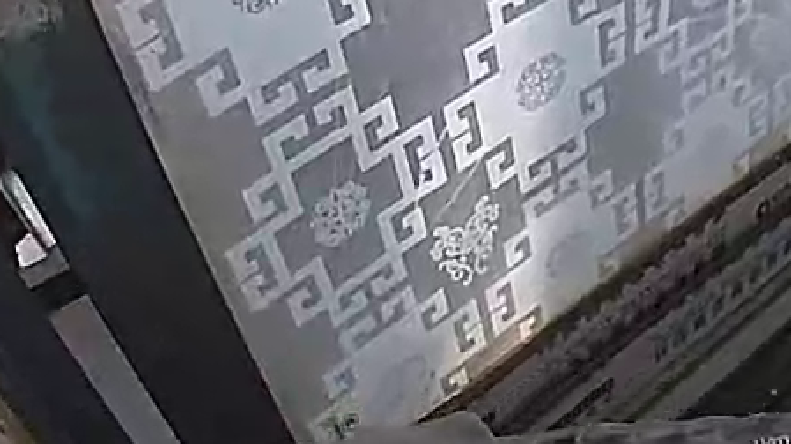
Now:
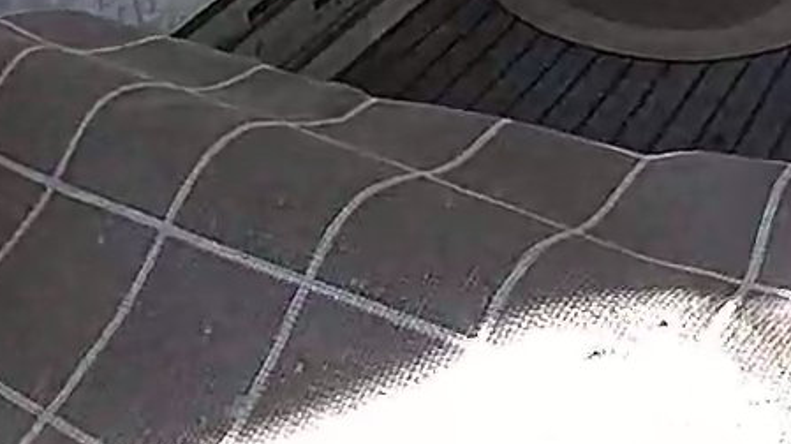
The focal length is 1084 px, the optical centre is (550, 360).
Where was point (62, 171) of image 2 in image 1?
out of view
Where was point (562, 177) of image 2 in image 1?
out of view
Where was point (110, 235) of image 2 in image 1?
out of view
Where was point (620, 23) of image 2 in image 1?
out of view
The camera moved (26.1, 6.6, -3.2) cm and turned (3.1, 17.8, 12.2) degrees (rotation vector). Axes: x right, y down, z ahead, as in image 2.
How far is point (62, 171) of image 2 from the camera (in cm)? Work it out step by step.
In image 1: out of view, so can't triangulate
Depth by eye ≈ 19.6 cm
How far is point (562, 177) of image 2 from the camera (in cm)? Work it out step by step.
In image 1: out of view, so can't triangulate
Depth by eye ≈ 21.3 cm
